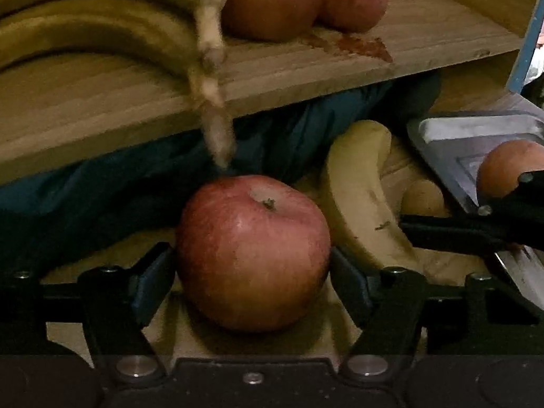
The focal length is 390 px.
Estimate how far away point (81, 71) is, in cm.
18.2
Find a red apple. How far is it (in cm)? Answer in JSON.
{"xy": [253, 242], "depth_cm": 13.5}
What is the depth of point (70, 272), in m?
0.170
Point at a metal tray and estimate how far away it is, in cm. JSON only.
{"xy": [451, 143], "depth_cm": 29.1}
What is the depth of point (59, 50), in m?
0.193
